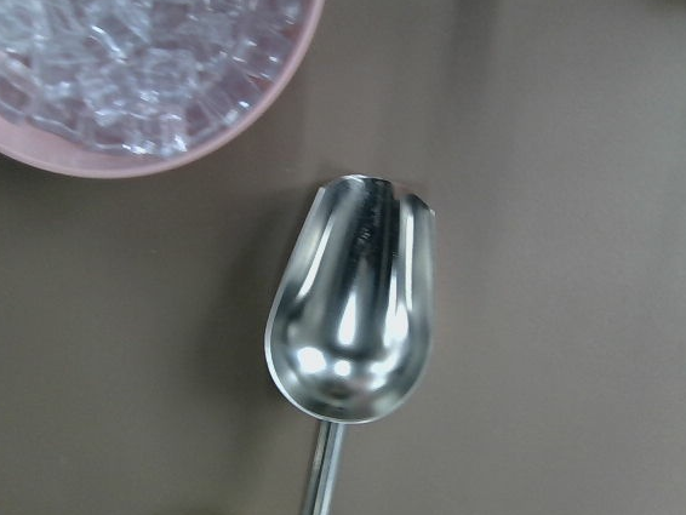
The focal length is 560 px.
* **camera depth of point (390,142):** 38.5 centimeters
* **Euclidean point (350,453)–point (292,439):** 4.5 centimeters
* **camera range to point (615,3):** 38.1 centimeters
